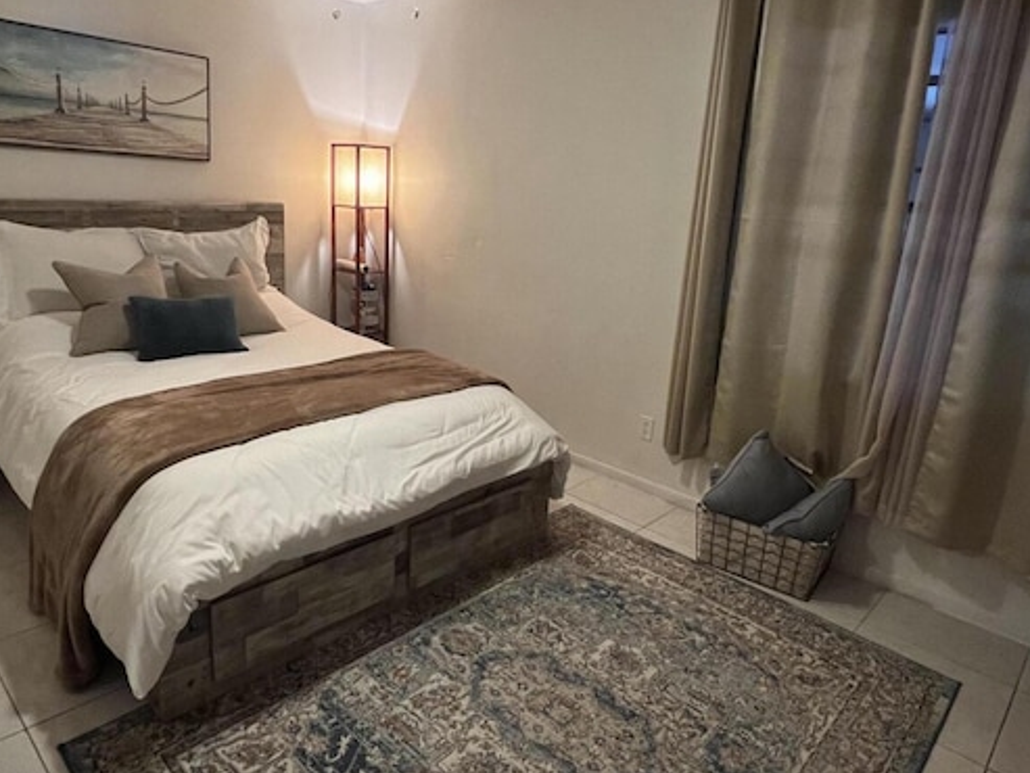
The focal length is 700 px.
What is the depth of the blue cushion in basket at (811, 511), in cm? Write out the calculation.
Edges: (777, 536), (854, 479)
Real size ≈ 34.1 cm
Size in the image = sqrt((854 - 777)^2 + (536 - 479)^2) = 96 px
Depth = focal length * real size / size in the image = 700 * 34.1 / 96 = 248.6 cm
